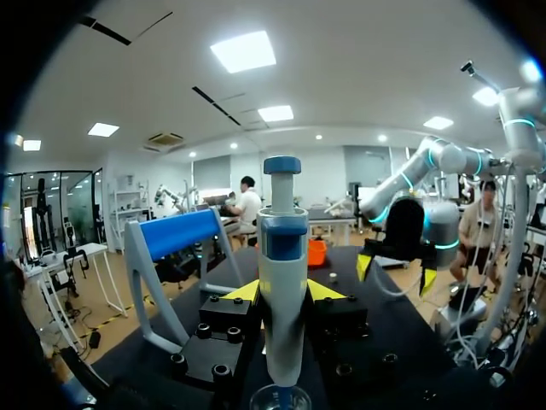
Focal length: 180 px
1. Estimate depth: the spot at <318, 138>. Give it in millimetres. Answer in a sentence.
The spot at <318, 138> appears at a camera distance of 4570 mm.
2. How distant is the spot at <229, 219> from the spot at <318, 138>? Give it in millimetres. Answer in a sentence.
A straight line from the spot at <318, 138> to the spot at <229, 219> would be 3407 mm long.
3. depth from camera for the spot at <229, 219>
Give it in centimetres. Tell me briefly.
The spot at <229, 219> sits 257.5 cm from the camera.
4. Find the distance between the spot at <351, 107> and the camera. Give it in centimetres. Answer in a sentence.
The estimated depth of the spot at <351, 107> from the camera is 280.8 cm.
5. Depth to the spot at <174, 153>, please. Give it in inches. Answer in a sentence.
From where the picture was taken, the spot at <174, 153> is about 172.3 in away.
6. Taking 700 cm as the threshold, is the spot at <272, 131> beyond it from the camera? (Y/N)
N
